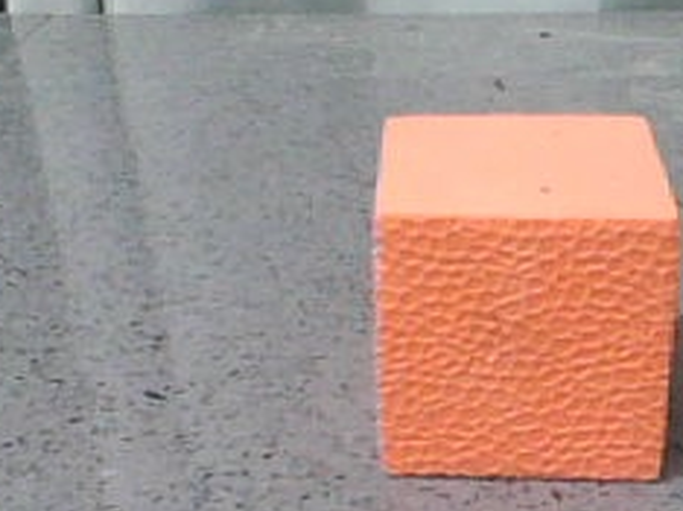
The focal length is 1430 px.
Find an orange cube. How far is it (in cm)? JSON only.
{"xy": [529, 232], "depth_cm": 27.5}
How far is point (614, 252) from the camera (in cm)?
27.6
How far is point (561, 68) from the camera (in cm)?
57.3
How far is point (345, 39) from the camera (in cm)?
62.0
